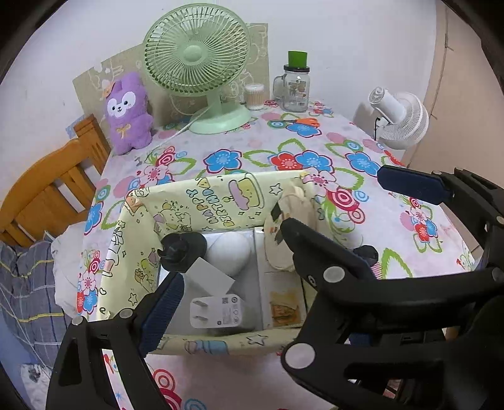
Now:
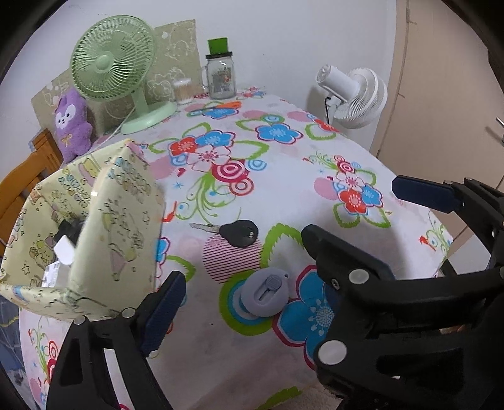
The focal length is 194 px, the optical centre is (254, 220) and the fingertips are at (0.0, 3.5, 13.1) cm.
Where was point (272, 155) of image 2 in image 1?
[368, 187]
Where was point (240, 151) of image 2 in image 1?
[344, 180]
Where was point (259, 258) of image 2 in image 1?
[381, 273]
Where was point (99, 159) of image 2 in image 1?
[260, 181]
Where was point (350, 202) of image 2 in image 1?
[420, 233]
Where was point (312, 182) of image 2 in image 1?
[398, 216]
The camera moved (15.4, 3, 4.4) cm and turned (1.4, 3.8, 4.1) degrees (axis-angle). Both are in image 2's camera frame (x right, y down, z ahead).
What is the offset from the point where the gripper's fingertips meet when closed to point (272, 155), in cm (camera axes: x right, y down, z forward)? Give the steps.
Same point in image 1: (368, 187)
Lens distortion: too large to triangulate
Estimated depth: about 27.2 cm
Right of the camera: about 2.6 cm
Down from the camera: about -9.5 cm
Offset = (right, down, depth) - fingertips = (2.6, -9.5, 27.2) - (0.0, 3.5, 13.1) = (2.6, -13.0, 14.1) cm
Is that point where the fingertips would close? no
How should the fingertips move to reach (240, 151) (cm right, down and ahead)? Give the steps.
Same point in image 1: (344, 180)
Lens distortion: too large to triangulate
Estimated depth: about 28.1 cm
Right of the camera: about -2.1 cm
Down from the camera: about -10.4 cm
Offset = (right, down, depth) - fingertips = (-2.1, -10.4, 28.1) - (0.0, 3.5, 13.1) = (-2.1, -13.9, 15.0) cm
Is that point where the fingertips would close? no
